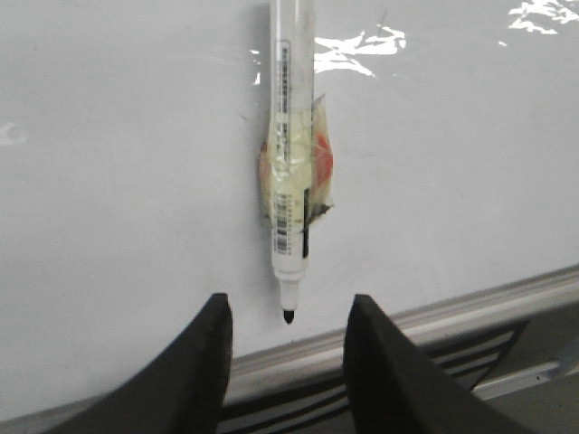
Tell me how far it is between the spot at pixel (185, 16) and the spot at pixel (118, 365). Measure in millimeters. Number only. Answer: 149
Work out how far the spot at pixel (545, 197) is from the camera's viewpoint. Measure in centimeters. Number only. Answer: 21.1
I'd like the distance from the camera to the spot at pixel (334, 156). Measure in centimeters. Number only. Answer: 19.0
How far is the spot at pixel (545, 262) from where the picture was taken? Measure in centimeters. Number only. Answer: 22.1
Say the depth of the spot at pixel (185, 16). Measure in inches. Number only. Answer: 6.5
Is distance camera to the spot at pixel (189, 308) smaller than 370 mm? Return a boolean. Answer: true
